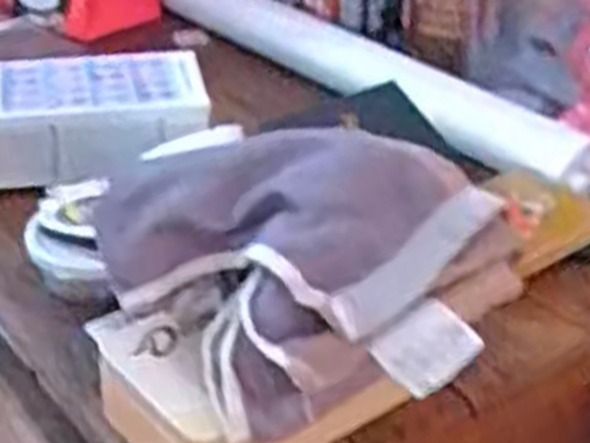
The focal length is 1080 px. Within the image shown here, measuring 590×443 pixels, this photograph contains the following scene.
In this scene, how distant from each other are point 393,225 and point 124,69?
0.906ft

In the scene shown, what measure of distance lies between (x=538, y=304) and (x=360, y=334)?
0.163 meters

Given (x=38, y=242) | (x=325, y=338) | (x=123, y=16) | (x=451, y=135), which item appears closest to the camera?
(x=325, y=338)

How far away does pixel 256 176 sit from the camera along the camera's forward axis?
414mm

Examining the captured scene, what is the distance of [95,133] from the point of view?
0.585 metres

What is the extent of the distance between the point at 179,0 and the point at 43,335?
1.395ft

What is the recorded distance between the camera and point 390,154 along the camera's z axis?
1.405 ft

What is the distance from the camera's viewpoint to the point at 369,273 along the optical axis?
39.7 centimetres

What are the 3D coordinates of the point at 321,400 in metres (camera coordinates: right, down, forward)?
(0.009, 0.064, 0.394)

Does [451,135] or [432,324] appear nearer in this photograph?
[432,324]

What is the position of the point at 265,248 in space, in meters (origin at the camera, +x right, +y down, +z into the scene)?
(-0.011, 0.009, 0.391)

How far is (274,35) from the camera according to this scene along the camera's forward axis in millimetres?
773

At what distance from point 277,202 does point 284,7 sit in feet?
1.360

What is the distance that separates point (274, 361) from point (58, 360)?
0.153 meters

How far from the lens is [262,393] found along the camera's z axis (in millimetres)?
383

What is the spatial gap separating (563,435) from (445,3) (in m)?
0.282

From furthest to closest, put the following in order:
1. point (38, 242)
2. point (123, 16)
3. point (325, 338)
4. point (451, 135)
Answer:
point (123, 16) → point (451, 135) → point (38, 242) → point (325, 338)

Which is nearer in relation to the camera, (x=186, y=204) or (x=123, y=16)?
(x=186, y=204)

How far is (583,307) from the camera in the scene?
53.0cm

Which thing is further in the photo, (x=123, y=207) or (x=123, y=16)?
(x=123, y=16)

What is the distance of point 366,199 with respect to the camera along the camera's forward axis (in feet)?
1.340

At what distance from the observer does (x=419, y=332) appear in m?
0.397

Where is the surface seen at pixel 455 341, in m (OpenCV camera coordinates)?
(0.058, 0.043, 0.396)
